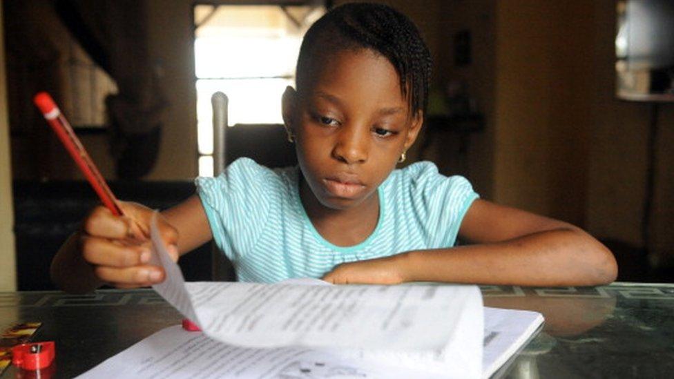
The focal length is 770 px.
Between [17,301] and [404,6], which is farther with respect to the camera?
[404,6]

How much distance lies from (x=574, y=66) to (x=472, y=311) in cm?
446

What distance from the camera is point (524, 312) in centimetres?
72

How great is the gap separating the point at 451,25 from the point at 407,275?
208 inches

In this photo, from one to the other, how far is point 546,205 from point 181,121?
2901mm

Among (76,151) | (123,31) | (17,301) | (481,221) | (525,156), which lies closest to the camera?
(76,151)

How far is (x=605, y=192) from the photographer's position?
4375 millimetres

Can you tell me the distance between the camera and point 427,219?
111 cm

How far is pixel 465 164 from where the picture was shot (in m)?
5.54

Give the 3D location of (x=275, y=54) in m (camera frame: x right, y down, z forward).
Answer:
(-0.48, -1.06, 5.98)

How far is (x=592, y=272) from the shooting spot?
0.90m

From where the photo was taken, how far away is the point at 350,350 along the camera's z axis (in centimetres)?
57

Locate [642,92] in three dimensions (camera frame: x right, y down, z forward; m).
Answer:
(1.46, -0.47, 3.68)

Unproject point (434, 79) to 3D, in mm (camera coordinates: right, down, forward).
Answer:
(790, -887, 6199)

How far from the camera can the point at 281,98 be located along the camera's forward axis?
3.26 ft

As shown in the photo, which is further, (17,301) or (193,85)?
(193,85)

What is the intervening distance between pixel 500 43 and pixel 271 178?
3.88 meters

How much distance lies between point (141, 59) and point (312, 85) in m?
5.32

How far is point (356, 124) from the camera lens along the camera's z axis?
84cm

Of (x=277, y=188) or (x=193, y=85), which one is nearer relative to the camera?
(x=277, y=188)

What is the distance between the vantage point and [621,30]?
12.6ft

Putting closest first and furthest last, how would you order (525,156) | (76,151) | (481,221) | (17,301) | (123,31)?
(76,151) → (17,301) → (481,221) → (525,156) → (123,31)

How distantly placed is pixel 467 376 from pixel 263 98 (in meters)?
5.53
